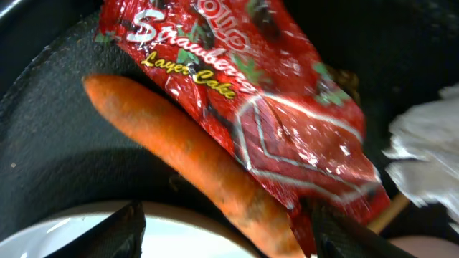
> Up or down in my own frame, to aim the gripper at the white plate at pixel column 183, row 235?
down
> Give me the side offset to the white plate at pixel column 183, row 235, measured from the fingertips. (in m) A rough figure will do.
0.03 m to the left
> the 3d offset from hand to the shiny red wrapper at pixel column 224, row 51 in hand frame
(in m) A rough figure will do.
0.00 m to the left, 0.06 m up and 0.02 m forward
